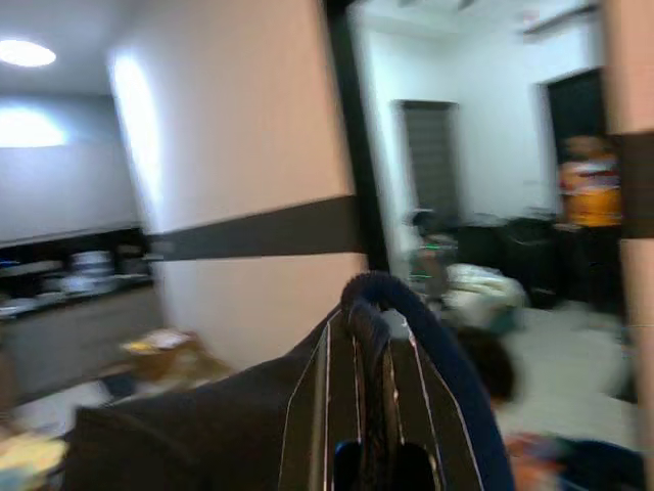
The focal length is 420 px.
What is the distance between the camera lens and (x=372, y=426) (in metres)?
0.076

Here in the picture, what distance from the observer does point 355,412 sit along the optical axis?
0.071 meters

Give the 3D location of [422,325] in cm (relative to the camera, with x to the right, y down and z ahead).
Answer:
(2.5, 2.2, 11.2)

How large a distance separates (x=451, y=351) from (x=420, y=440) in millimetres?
50

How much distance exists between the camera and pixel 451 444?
0.216 feet

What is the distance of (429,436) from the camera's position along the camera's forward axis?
2.62 inches

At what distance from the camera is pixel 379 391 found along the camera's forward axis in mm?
78

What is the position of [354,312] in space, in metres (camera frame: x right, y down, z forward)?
(0.005, 0.015, 0.094)

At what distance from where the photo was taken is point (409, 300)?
4.55 inches

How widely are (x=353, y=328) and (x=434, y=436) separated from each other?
2.9cm

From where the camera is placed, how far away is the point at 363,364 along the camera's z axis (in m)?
0.083

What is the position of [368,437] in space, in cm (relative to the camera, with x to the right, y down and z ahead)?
(0.7, 3.4, 7.4)

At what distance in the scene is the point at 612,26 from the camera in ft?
2.353

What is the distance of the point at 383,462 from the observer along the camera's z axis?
7.1 centimetres
